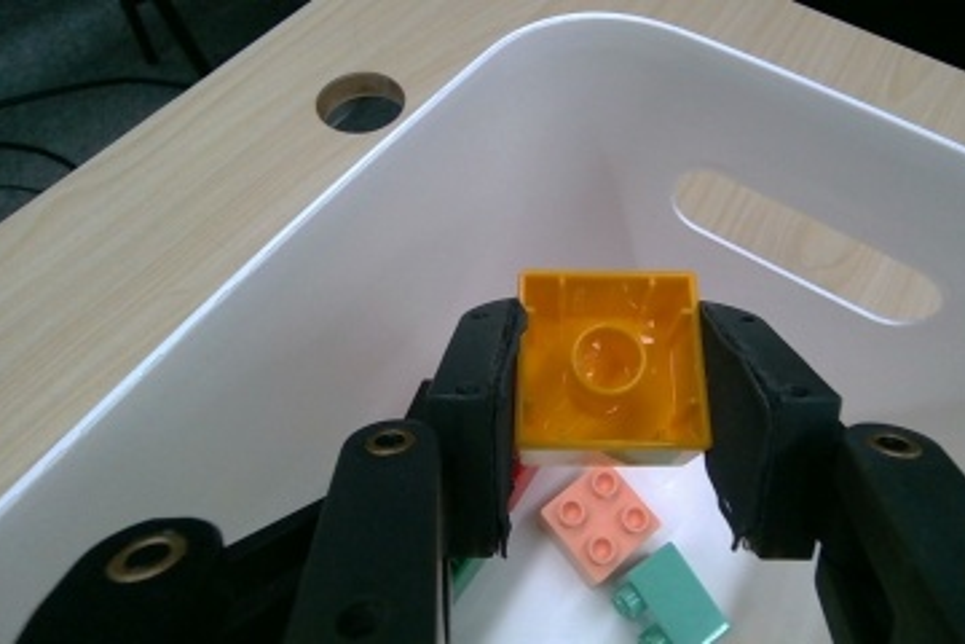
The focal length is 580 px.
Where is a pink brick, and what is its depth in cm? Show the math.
Position in the image: (601, 516)
Edges: (569, 483), (628, 556)
Apparent size = sqrt((628 - 569)^2 + (556 - 483)^2) = 94 px
True size: about 3.2 cm
Depth = focal length * true size / apparent size = 580 * 3.2 / 94 = 19.7 cm
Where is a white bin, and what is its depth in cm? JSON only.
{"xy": [395, 213], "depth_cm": 13.3}
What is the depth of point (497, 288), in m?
0.203
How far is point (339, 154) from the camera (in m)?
0.309
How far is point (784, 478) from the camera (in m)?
0.074
